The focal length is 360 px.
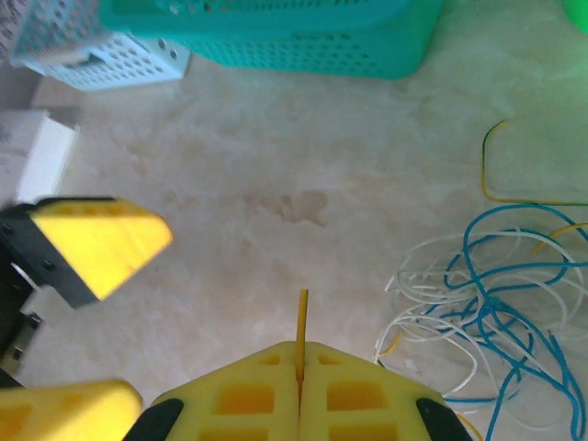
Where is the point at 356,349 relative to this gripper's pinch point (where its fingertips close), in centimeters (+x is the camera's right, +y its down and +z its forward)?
(3.9, 4.4, 13.4)

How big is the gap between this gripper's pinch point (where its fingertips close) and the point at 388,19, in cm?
14.2

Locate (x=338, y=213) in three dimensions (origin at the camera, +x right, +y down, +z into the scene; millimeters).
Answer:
(31, -8, 256)

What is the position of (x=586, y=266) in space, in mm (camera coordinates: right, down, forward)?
(141, 21, 173)

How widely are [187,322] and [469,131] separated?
25.3 cm

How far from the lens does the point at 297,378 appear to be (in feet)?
0.234

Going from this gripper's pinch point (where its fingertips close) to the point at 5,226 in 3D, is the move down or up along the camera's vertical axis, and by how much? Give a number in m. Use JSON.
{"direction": "up", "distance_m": 0.034}

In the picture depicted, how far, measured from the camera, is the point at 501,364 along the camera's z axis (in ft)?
0.621

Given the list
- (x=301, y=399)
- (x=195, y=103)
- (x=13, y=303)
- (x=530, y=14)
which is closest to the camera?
(x=301, y=399)

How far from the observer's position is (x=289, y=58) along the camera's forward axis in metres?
0.260

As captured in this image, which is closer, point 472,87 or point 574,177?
point 574,177

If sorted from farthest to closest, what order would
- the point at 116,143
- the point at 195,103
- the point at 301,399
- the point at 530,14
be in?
the point at 116,143, the point at 195,103, the point at 530,14, the point at 301,399

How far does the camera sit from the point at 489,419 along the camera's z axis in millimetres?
186

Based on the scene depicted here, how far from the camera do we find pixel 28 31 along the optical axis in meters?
0.412

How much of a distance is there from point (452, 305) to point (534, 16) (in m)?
0.186

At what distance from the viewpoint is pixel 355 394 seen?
71 millimetres

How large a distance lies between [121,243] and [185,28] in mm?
134

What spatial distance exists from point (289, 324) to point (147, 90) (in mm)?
314

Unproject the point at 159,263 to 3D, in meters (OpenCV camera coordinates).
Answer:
(-0.124, 0.036, 0.331)

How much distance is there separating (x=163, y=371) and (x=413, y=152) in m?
0.260

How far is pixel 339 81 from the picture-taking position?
282 mm

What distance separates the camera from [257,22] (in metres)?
0.187

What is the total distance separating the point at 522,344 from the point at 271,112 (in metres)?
0.243

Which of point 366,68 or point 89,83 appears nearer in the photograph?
point 366,68

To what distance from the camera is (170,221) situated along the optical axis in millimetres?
336

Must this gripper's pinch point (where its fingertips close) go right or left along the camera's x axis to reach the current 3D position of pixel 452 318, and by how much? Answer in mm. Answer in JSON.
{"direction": "right", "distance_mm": 90}

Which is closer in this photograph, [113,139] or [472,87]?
[472,87]
